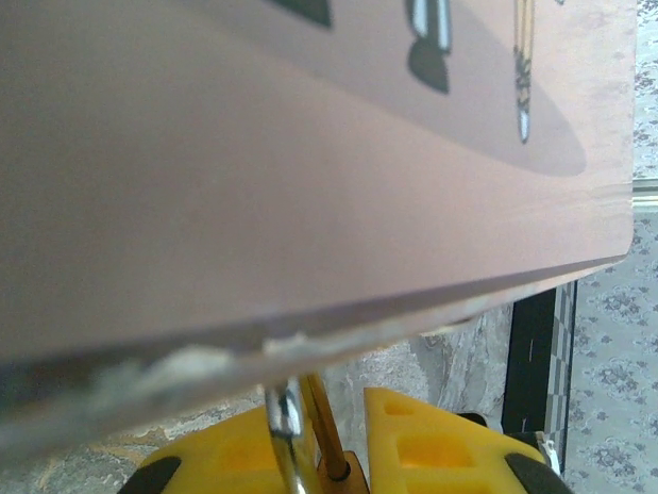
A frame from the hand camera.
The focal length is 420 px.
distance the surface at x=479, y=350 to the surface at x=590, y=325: 39.8 centimetres
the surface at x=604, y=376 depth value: 60.3 centimetres
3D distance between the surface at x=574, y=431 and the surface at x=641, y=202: 37.6 centimetres
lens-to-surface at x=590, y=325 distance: 63.7 centimetres
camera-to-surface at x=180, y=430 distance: 12.2 centimetres
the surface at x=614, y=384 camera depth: 59.2 centimetres
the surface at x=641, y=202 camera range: 66.8 centimetres
